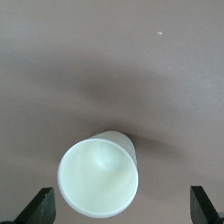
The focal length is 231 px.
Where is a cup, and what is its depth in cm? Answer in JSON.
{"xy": [99, 173], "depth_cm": 27.3}
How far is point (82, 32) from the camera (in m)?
0.28
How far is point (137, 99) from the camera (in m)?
0.28
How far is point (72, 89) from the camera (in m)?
0.29
